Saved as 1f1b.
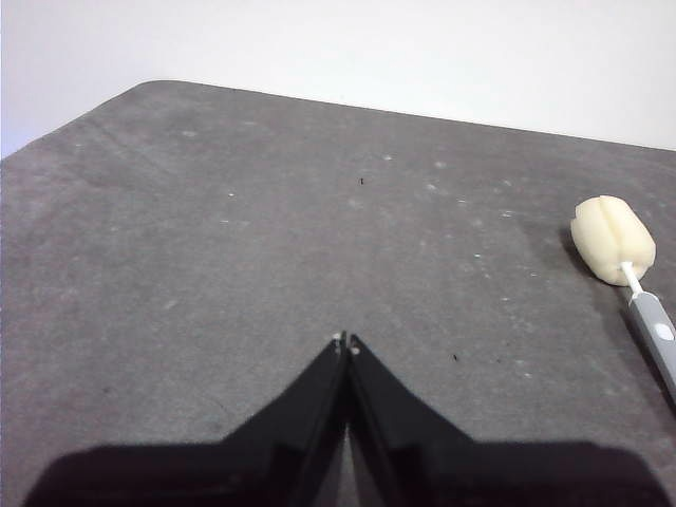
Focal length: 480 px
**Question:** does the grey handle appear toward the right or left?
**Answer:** right

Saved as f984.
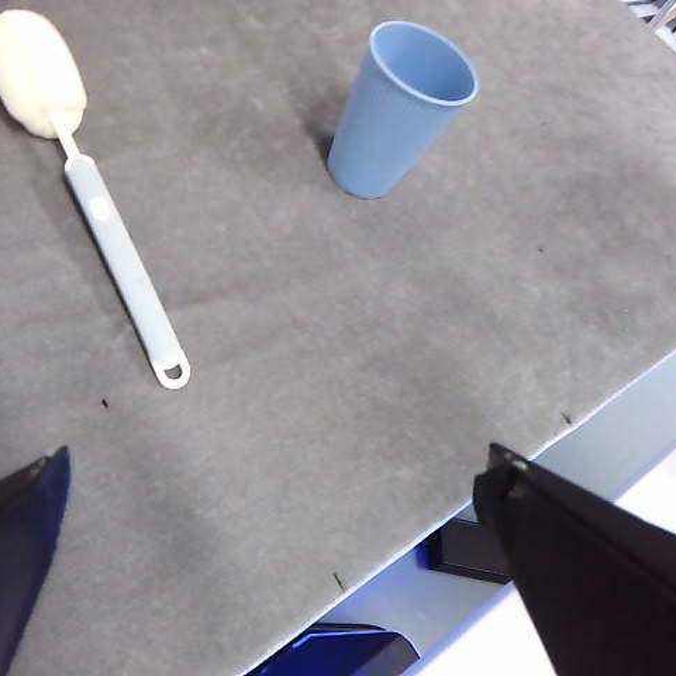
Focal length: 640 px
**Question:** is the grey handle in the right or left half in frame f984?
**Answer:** left

